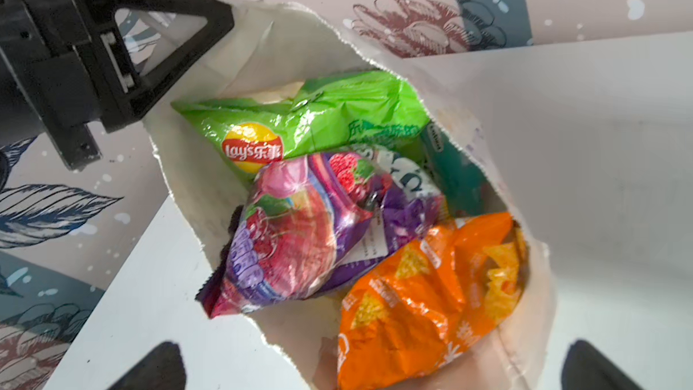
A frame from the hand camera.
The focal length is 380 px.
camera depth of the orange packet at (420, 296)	18.0 centimeters
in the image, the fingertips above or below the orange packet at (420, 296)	below
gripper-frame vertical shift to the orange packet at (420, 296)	5.3 centimeters down
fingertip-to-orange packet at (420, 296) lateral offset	2.1 centimeters right
